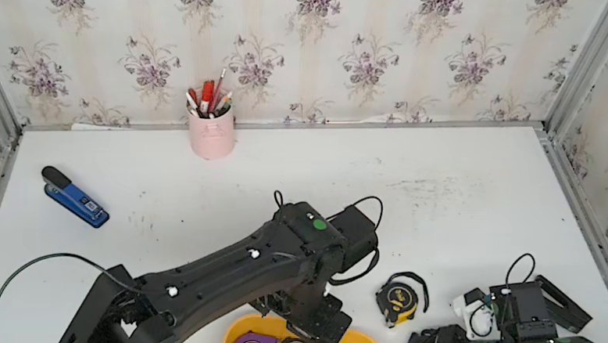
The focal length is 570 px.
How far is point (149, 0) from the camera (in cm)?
105.1
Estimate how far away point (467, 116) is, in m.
1.26
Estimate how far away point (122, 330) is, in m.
0.54
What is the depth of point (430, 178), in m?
1.15
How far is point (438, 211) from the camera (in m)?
1.09
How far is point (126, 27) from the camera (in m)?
1.08
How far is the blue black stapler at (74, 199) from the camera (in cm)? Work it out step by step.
Real size ~ 16.2 cm
Edge pixels: (40, 174), (107, 224)
Size in pixels = sqrt((107 - 40)**2 + (224 - 174)**2) = 84 px
Depth = focal length * real size / size in pixels = 570 * 16.2 / 84 = 109.9 cm
